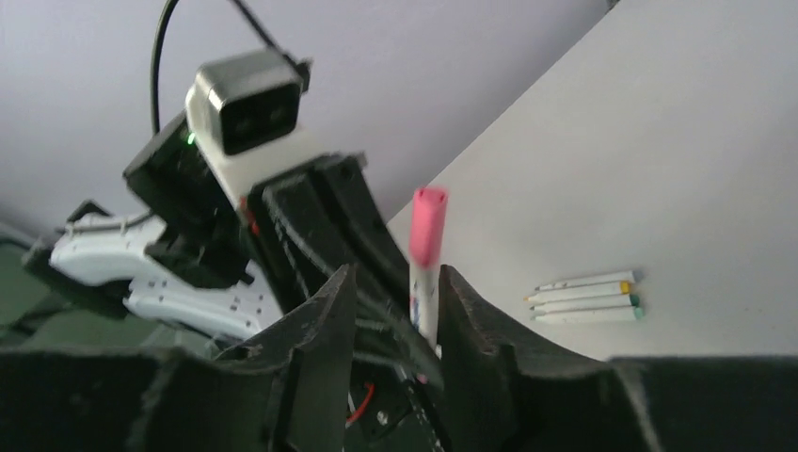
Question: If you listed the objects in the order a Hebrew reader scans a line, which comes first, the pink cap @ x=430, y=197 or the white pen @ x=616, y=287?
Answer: The white pen

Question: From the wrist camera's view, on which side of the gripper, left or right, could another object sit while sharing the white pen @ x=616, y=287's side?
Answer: Right

